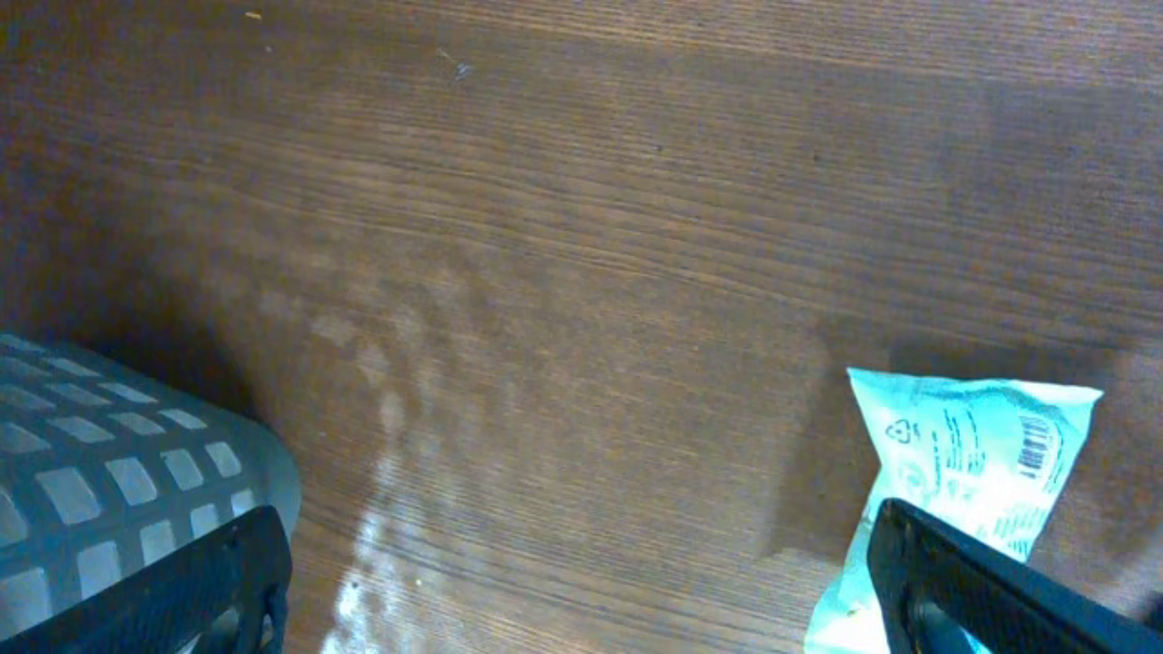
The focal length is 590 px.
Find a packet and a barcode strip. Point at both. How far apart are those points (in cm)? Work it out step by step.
Packet: pixel (978, 438), depth: about 20.8 cm
Barcode strip: pixel (1036, 429), depth: about 20.9 cm
Difference in the image plane: about 2.2 cm
Depth difference = 20.9 - 20.8 = 0.1 cm
Distance = sqrt(difference in the image plane^2 + depth difference^2) = sqrt(2.2^2 + 0.1^2) = 2.2 cm
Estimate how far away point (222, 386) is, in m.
0.321
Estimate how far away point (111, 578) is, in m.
0.191
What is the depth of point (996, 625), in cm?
6.8
